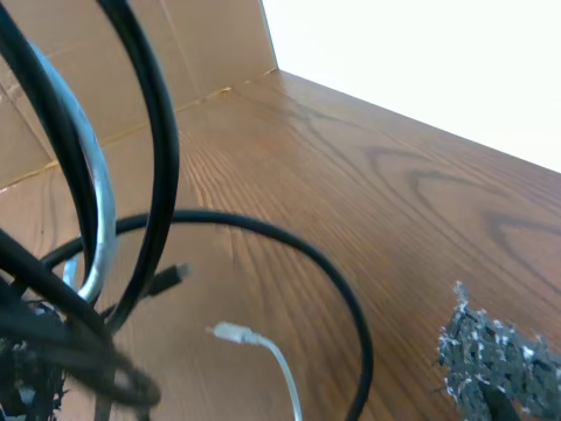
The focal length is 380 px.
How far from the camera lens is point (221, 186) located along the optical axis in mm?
586

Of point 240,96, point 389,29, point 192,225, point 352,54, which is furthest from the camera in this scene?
point 240,96

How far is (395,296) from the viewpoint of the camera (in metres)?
0.356

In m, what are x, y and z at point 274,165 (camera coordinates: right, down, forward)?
(-0.011, -0.070, 0.595)

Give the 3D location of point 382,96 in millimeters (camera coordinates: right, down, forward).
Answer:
(168, -189, 644)

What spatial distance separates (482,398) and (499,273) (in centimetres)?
30.3

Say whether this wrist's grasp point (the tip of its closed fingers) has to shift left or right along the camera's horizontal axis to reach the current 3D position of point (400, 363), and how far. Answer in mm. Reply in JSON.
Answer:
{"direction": "right", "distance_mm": 102}

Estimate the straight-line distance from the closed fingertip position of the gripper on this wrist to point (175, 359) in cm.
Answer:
29.7

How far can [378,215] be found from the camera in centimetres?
44.7

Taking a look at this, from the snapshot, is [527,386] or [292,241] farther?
[292,241]

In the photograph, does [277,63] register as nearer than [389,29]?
No

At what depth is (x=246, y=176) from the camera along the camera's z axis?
0.591 meters

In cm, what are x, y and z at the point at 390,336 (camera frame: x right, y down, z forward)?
(9.2, 10.5, 32.7)

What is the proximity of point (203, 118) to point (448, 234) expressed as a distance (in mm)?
600

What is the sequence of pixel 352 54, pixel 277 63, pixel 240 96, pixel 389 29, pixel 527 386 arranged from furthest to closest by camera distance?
pixel 277 63 > pixel 240 96 > pixel 352 54 > pixel 389 29 > pixel 527 386

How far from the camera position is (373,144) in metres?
0.573

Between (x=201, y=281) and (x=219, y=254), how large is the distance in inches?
1.72

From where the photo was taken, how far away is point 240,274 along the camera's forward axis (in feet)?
1.394

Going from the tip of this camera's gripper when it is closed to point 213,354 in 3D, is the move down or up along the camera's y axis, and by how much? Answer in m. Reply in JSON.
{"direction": "down", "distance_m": 0.100}

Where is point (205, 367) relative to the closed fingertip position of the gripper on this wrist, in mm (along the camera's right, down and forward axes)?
(-60, 109, 247)

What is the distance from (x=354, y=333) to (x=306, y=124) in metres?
0.430

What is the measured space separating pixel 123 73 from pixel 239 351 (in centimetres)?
72.1

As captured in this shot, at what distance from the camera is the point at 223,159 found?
2.140 ft

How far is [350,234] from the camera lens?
0.434m

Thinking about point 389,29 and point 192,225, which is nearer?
point 192,225

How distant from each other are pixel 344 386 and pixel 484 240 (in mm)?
201

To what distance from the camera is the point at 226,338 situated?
0.362 m
